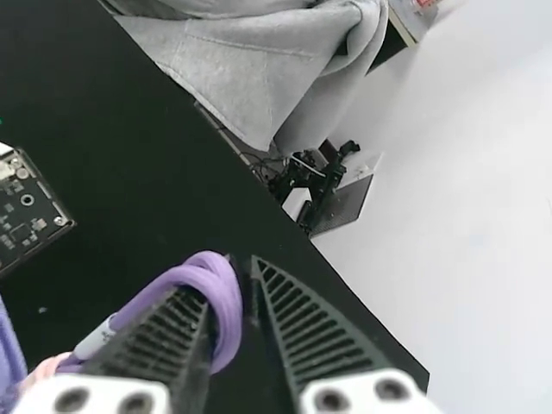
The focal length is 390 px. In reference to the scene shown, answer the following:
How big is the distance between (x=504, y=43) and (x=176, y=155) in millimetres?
1207

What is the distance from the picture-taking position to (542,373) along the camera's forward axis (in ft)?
1.86

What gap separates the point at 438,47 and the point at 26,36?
1426mm

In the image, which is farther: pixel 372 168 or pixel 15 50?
pixel 372 168

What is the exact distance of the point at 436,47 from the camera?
147.2 cm

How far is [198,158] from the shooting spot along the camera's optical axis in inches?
20.01

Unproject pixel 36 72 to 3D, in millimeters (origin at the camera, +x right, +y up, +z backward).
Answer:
(-246, 138, -411)

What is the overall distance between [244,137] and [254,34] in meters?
0.14

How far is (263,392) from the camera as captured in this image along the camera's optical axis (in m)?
0.44

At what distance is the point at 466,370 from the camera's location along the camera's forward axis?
0.66 m

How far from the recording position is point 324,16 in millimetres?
566

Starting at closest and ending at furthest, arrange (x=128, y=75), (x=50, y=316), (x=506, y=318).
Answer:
(x=50, y=316), (x=128, y=75), (x=506, y=318)

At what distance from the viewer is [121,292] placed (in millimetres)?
382

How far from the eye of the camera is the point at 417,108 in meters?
1.35

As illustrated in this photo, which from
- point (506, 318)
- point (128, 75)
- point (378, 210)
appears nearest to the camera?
point (128, 75)

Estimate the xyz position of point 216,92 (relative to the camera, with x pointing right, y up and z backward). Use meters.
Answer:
(-0.079, 0.157, -0.556)

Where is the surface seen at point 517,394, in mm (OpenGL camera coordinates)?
(365, -283, -576)

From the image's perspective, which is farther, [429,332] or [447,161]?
[447,161]

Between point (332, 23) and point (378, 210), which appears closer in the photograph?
point (332, 23)

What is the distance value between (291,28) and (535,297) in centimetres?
58.9

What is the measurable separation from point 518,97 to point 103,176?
106.5cm

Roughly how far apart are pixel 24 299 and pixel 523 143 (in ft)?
3.29

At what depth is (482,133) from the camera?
104.0cm
